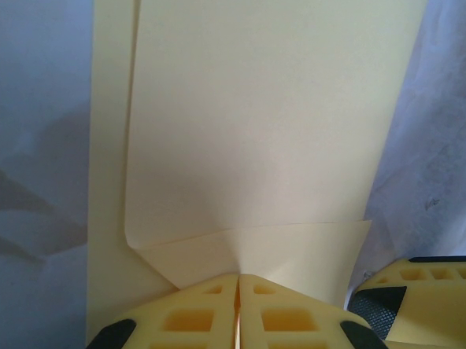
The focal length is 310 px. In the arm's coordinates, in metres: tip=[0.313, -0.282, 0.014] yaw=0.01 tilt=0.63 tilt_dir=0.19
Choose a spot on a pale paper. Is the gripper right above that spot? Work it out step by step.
Pale paper: pixel (267, 86)
Spot straight below the gripper: (236, 287)
Offset right in the picture ≈ 0.008 m
Offset up in the picture ≈ 0.059 m
Picture right, in the arm's axes = (cos(yaw), sin(yaw)) = (cos(0.01), sin(0.01)) = (1.000, 0.010)
Picture up, in the arm's axes = (-sin(yaw), cos(yaw)) = (-0.010, 1.000)
Move = offset right × picture right + offset up × picture up = 0.008 × (1.000, 0.010) + 0.059 × (-0.010, 1.000) = (0.007, 0.059) m
New position = tip + move = (0.313, -0.282) + (0.007, 0.059) = (0.320, -0.223) m
Distance to move = √(0.007² + 0.059²) = 0.059 m
Lined up (within 0.02 m)? 0.059 ≥ 0.02, so no
